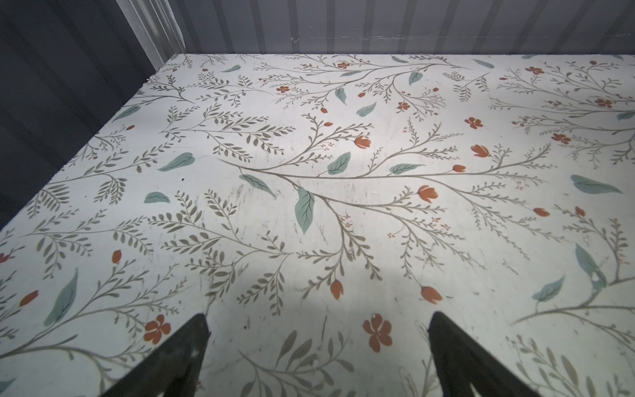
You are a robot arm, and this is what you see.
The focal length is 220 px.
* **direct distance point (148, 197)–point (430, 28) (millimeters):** 412
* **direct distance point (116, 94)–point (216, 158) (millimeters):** 228
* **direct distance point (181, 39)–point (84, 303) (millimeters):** 393
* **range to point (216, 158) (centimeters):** 20.6
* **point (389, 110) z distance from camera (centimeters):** 23.9
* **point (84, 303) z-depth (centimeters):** 13.7
